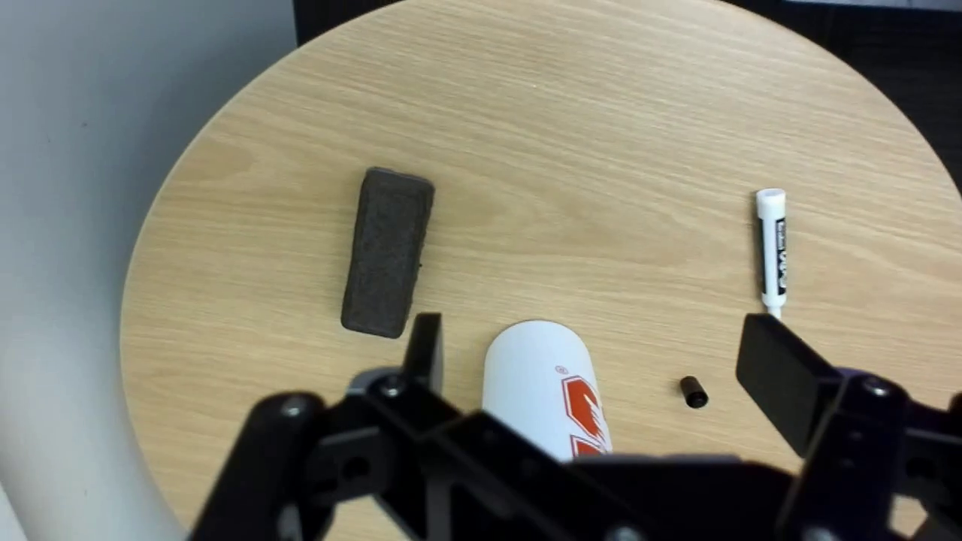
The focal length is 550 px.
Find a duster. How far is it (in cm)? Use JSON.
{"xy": [387, 252], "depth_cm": 40.5}
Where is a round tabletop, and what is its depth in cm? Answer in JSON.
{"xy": [586, 113], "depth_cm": 38.7}
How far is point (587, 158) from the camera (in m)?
0.40
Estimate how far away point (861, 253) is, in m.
0.42
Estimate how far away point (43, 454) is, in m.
0.46
